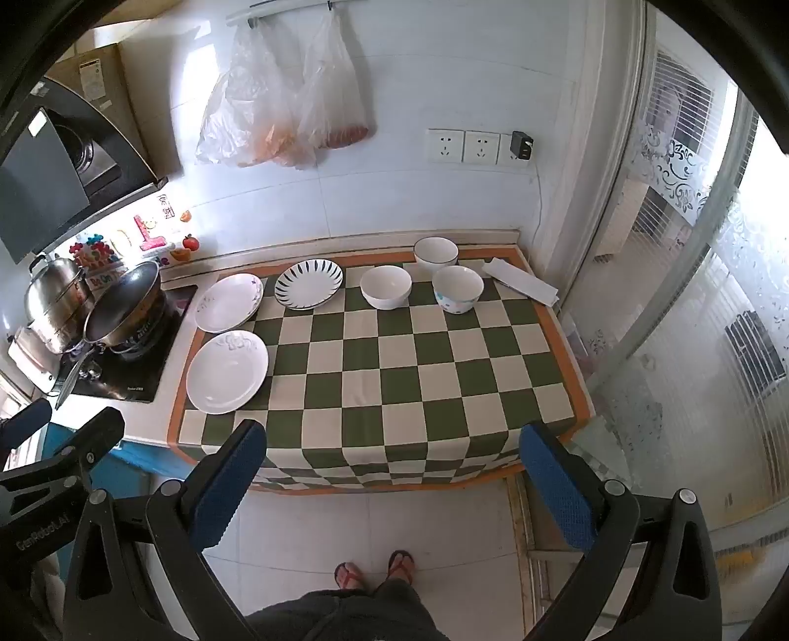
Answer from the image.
(1) Report x, y, z in cm for the grey flower, relative to the camera, with axes x right, y forward, z up.
Solution: [-37.1, 60.9, -8.6]
